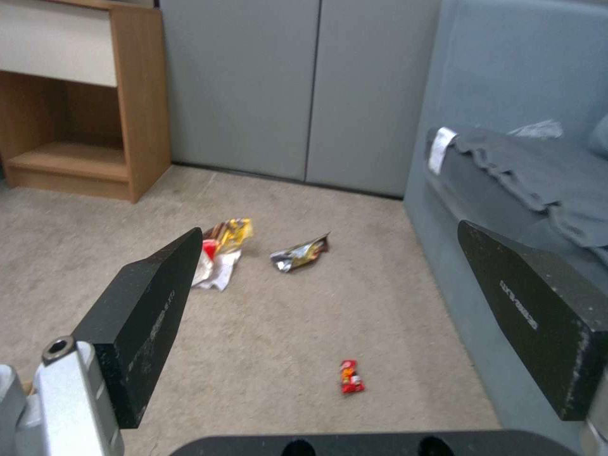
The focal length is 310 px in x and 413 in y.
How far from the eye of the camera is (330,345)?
0.616m

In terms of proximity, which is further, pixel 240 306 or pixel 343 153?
pixel 343 153

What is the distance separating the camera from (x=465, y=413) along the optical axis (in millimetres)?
538

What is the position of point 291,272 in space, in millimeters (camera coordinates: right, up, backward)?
(-37, -85, -794)

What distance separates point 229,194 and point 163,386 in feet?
2.062

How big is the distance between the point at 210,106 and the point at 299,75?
13.22 inches

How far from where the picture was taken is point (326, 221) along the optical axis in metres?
1.005

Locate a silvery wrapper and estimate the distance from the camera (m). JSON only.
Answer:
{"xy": [301, 253], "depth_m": 0.816}

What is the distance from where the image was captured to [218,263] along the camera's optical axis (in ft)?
2.487

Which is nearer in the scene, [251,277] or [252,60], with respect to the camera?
[251,277]

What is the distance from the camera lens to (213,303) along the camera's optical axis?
673 mm

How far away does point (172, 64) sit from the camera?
3.513 ft

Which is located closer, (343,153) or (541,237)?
(541,237)

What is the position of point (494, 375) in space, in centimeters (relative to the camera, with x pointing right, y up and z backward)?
(34.9, -20.4, -56.4)

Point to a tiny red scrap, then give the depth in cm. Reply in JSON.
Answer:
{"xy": [350, 376], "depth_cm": 56.4}

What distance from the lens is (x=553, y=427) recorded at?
1.385 ft

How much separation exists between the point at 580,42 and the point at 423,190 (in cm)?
48.4

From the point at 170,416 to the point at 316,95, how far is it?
863 millimetres

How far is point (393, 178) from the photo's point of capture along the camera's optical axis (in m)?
1.176
